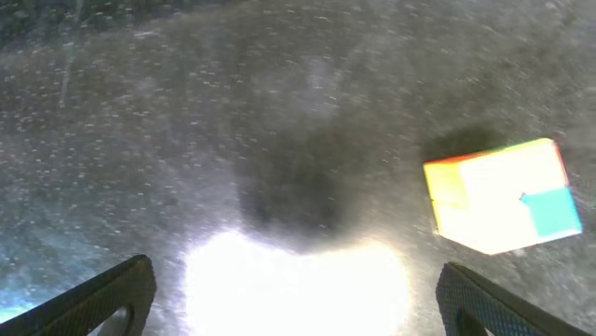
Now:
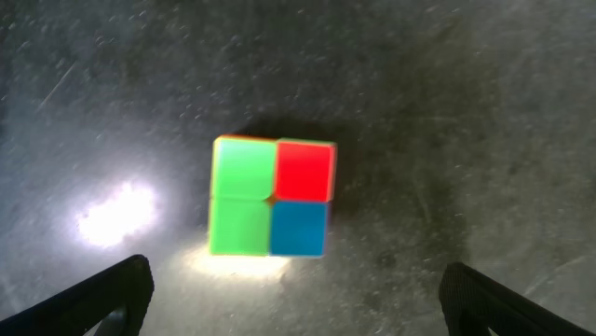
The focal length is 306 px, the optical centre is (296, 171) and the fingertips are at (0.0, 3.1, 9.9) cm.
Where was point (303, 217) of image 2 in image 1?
[552, 201]
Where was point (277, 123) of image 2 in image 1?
[459, 140]
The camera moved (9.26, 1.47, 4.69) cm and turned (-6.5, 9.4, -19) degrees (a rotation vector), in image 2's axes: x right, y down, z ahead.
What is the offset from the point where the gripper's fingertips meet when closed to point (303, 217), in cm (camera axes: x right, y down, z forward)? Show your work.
Match in image 1: (552, 201)
Lens distortion: small
Without the rotation = (552, 201) rotated by (6.5, -9.4, 19) degrees = (459, 229)
Parallax in x = 459 - 303 = 156 px
Pixels from centre = 459 - 296 = 163 px
Depth = (focal length × move right - pixels from centre × move ahead) / parallax = (306 × 9.26 - 163 × 4.69) / 156 = (2833.56 - 764.47) / 156 = 2069.09 / 156 = 13.3 cm
Right of the camera = (x - centre x) × depth / focal length = (303 - 296) × 13.3 / 306 = 0.3 cm
Down from the camera = (y - centre y) × depth / focal length = (217 - 171) × 13.3 / 306 = 2.0 cm
Offset = (right, down, depth) - fingertips = (0.3, 2.0, 13.3) - (0.0, 3.1, 9.9) = (0.3, -1.1, 3.4) cm
Between the fingers? no
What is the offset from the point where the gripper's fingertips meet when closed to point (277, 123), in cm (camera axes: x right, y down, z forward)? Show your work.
Match in image 1: (459, 140)
Lens distortion: small
Without the rotation = (459, 140) rotated by (6.5, -9.4, 19) degrees = (408, 152)
Parallax in x = 408 - 277 = 131 px
Pixels from centre = 408 - 296 = 112 px
Depth = (focal length × move right - pixels from centre × move ahead) / parallax = (306 × 9.26 - 112 × 4.69) / 131 = (2833.56 - 525.28) / 131 = 2308.28 / 131 = 17.6 cm
Right of the camera = (x - centre x) × depth / focal length = (277 - 296) × 17.6 / 306 = -1.1 cm
Down from the camera = (y - centre y) × depth / focal length = (123 - 171) × 17.6 / 306 = -2.8 cm
Offset = (right, down, depth) - fingertips = (-1.1, -2.8, 17.6) - (0.0, 3.1, 9.9) = (-1.1, -5.9, 7.7) cm
Between the fingers? no
